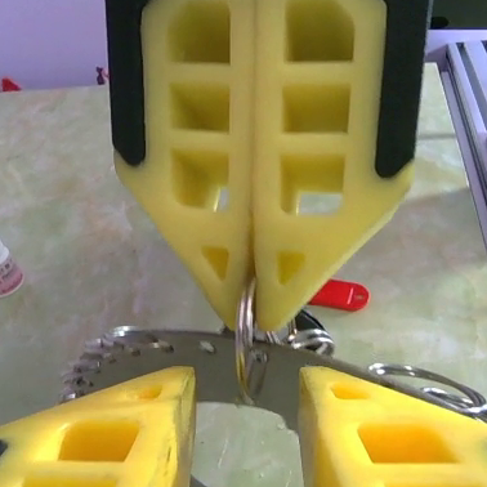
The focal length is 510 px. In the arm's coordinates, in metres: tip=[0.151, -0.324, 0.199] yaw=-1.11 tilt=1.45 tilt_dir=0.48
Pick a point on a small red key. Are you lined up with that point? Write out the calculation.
Small red key: at (343, 295)
Going straight down, the gripper lands at: (245, 360)
Gap right in the picture ≈ 0.033 m
Gap up in the picture ≈ 0.178 m
Picture right, in the arm's axes = (cos(yaw), sin(yaw)) = (cos(-1.11), sin(-1.11)) = (0.445, -0.896)
Picture up, in the arm's axes = (-sin(yaw), cos(yaw)) = (0.896, 0.445)
Move = gap right × picture right + gap up × picture up = 0.033 × (0.445, -0.896) + 0.178 × (0.896, 0.445) = (0.174, 0.050) m
Target = tip + move = (0.151, -0.324) + (0.174, 0.050) = (0.325, -0.274) m
Length of the move = √(0.174² + 0.050²) = 0.181 m
Lined up (within 0.02 m)? 0.181 ≥ 0.02, so no
